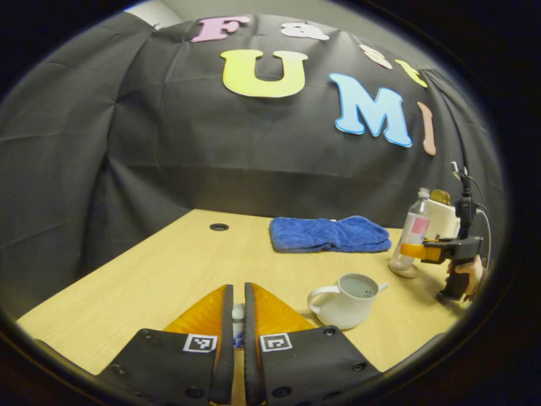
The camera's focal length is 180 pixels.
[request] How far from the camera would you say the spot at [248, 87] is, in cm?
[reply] ~53.7 centimetres
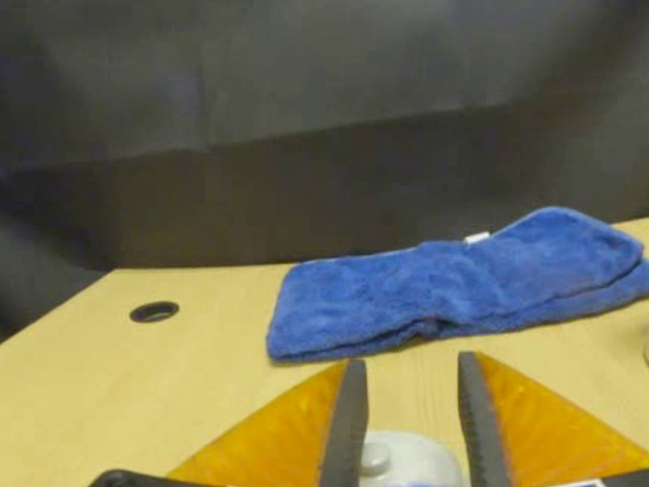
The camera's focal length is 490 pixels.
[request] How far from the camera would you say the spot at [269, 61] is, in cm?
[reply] ~56.5 centimetres
